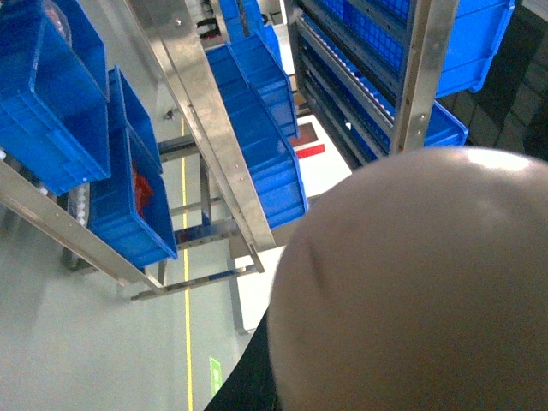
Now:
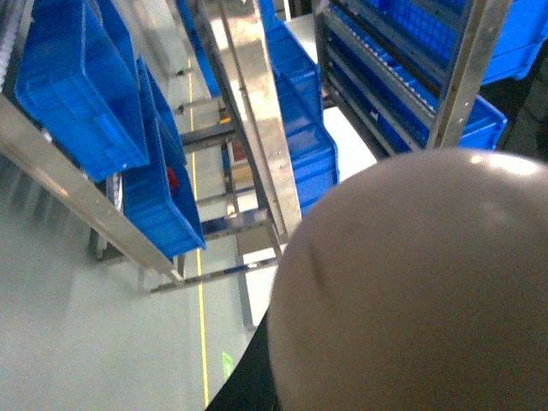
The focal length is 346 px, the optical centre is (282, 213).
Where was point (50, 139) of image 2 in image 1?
[3, 156]
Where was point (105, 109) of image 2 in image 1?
[58, 125]
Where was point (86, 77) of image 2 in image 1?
[34, 95]
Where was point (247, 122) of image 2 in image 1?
[200, 137]
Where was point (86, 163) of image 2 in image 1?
[43, 177]
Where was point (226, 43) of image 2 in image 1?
[169, 64]
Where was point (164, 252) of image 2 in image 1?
[133, 262]
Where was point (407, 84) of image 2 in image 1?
[372, 95]
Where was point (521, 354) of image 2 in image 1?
on the gripper
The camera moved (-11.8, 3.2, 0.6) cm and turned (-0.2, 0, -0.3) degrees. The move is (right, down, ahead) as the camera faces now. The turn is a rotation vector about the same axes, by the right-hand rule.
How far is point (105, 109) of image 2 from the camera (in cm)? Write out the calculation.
In image 1: (58, 125)
Lens distortion: small
With the camera's turn undone = (58, 125) rotated by (0.2, 0, 0.3) degrees = (58, 123)
Disparity in x = 58 - 105 = -47 px
Pixels from centre = 58 - 282 = -224 px
Depth = (focal length * move right - pixels from centre * move ahead) / disparity = (346 * (-11.8) - (-224) * 0.6) / (-47) = (-4082.8 - (-134.4)) / (-47) = -3948.4 / (-47) = 84.0 cm
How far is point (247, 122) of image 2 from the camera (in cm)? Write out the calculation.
In image 1: (200, 137)
Lens distortion: small
With the camera's turn undone = (200, 137) rotated by (0.2, 0, 0.3) degrees = (200, 135)
Disparity in x = 200 - 247 = -47 px
Pixels from centre = 200 - 282 = -82 px
Depth = (focal length * move right - pixels from centre * move ahead) / disparity = (346 * (-11.8) - (-82) * 0.6) / (-47) = (-4082.8 - (-49.2)) / (-47) = -4033.6 / (-47) = 85.8 cm
